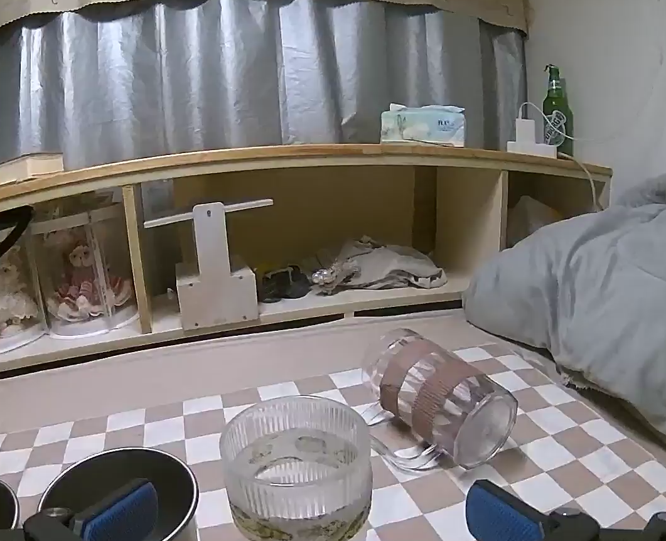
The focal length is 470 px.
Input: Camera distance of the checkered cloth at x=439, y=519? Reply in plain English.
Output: From the viewpoint of this photo, the checkered cloth at x=439, y=519 is 29.0 cm away.
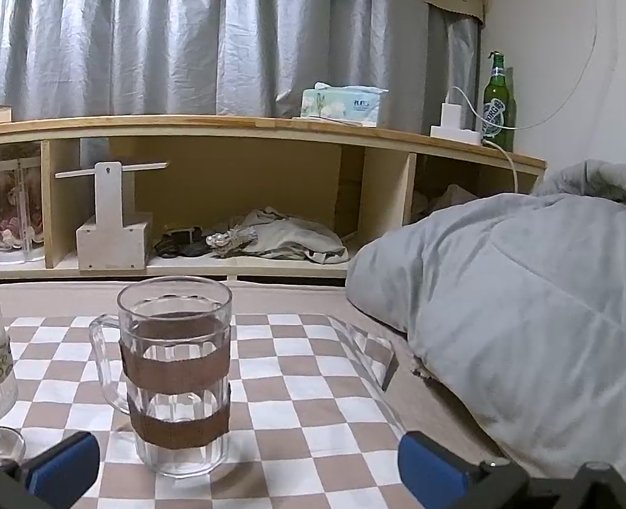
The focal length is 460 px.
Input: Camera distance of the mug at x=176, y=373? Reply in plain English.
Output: From the viewpoint of this photo, the mug at x=176, y=373 is 26.6 cm away.
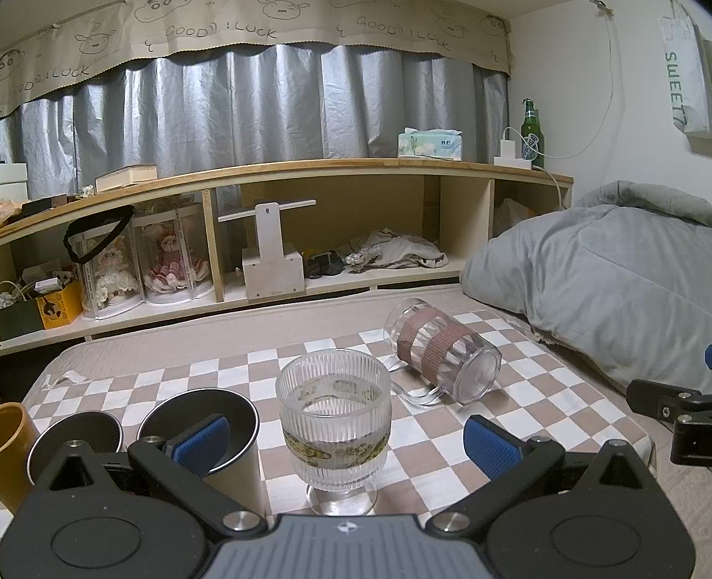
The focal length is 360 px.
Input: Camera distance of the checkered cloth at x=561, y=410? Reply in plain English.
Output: From the viewpoint of this photo, the checkered cloth at x=561, y=410 is 33.1 cm away.
